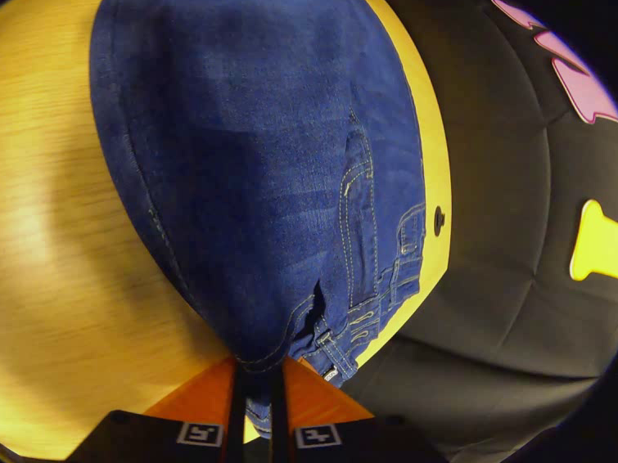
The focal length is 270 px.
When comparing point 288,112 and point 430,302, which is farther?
point 430,302

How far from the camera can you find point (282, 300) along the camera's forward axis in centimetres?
10.9

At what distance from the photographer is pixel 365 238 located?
0.168 m

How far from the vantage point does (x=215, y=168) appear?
85mm

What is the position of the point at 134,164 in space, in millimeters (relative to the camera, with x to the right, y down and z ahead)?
(-56, -26, 69)

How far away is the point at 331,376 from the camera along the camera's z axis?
16.3 centimetres

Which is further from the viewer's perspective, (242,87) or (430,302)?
(430,302)

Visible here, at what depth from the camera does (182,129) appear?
0.076 metres

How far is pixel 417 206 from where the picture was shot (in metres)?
0.270

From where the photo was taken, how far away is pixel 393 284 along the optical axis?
233mm

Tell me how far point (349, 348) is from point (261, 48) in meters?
0.213

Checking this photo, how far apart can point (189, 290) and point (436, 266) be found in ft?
1.399

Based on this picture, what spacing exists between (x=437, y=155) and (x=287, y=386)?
1.376ft

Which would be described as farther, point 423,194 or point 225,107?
point 423,194

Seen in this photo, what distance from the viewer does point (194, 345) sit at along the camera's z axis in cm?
9.6

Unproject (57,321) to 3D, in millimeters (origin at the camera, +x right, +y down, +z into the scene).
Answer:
(-83, 35, 52)

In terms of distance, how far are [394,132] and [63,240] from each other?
0.247m

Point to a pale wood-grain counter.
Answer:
[1, 210]
